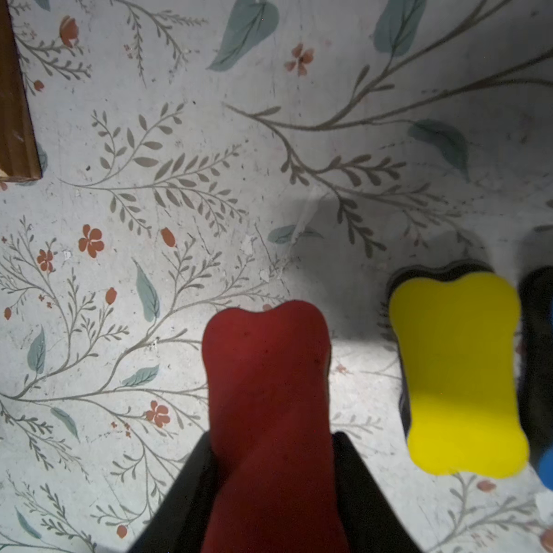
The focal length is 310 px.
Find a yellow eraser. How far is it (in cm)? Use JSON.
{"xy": [453, 321], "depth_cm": 10.6}
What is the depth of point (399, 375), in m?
0.133
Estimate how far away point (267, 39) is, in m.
0.126
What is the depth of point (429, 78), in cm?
11.3
